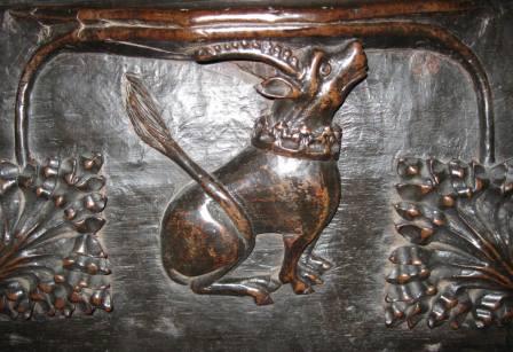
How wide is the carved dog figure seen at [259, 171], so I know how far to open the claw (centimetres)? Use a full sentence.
The carved dog figure seen at [259, 171] has a width of 17.0 centimetres.
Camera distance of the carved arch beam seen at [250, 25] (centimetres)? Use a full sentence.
The carved arch beam seen at [250, 25] lies at roughly 59.6 centimetres from the camera.
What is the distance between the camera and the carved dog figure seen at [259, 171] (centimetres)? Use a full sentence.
From where the picture was taken, the carved dog figure seen at [259, 171] is about 61.8 centimetres away.
